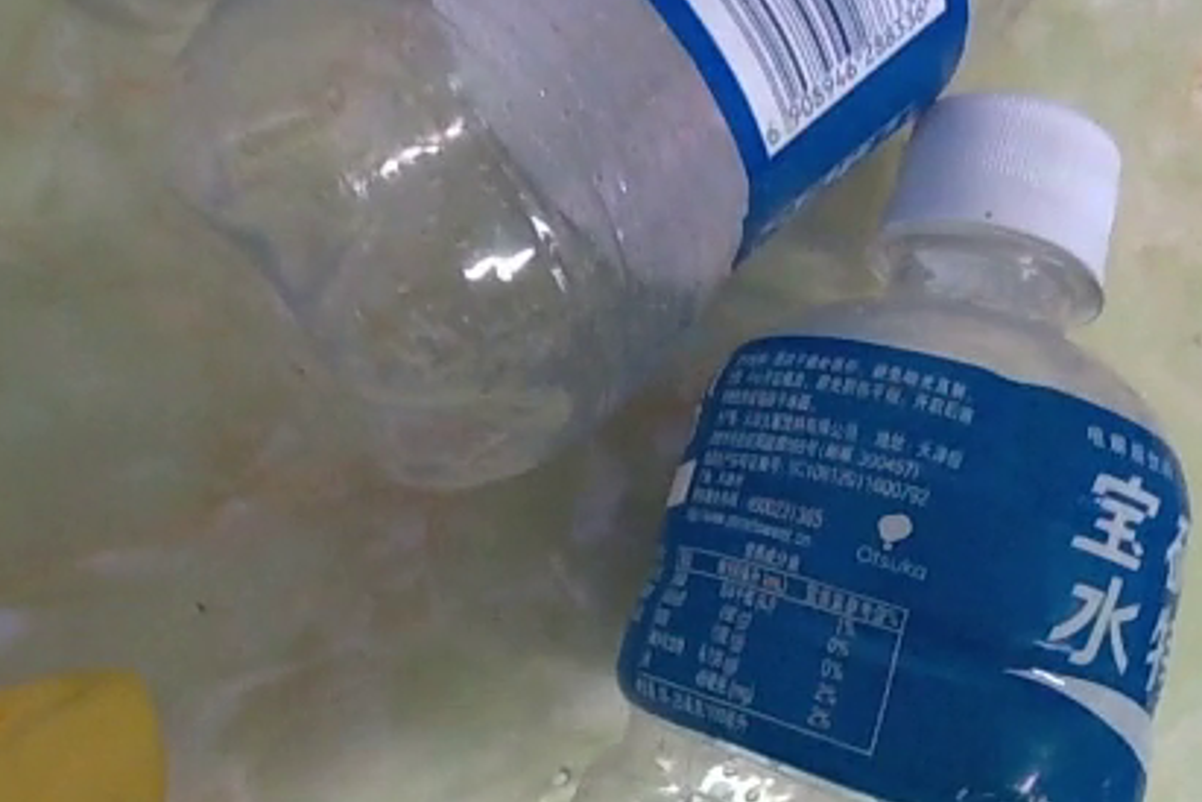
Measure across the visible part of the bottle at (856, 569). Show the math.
True size ≈ 5.9 cm
Endpoints: (668, 526), (1169, 641)
Apparent size = sqrt((1169 - 668)^2 + (641 - 526)^2) = 514 px
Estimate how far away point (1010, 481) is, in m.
0.12
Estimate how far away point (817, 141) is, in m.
0.13
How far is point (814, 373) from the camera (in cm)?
13.2
